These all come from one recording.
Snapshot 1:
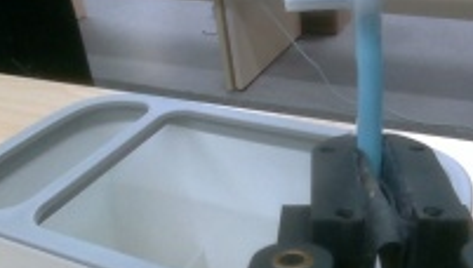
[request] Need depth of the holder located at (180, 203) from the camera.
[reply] roughly 21.4 cm
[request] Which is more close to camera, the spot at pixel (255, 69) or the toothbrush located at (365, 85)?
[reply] the toothbrush located at (365, 85)
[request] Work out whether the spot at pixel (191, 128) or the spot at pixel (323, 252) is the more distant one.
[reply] the spot at pixel (191, 128)
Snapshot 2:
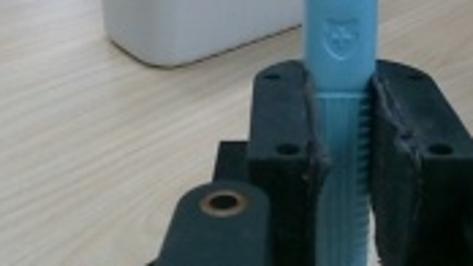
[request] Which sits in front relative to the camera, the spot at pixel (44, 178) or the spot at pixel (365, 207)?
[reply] the spot at pixel (365, 207)
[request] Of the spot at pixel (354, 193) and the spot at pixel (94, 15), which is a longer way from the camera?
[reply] the spot at pixel (94, 15)
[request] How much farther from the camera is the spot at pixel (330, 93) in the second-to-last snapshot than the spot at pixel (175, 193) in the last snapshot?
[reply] 147.7 cm
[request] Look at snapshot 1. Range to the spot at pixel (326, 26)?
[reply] roughly 212.0 cm
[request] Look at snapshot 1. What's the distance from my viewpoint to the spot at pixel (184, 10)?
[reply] roughly 266.3 cm
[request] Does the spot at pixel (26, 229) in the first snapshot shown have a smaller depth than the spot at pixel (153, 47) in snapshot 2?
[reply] yes
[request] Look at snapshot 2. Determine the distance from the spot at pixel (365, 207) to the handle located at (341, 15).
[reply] roughly 3.2 cm
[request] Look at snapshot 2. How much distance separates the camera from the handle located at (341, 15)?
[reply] roughly 8.4 cm
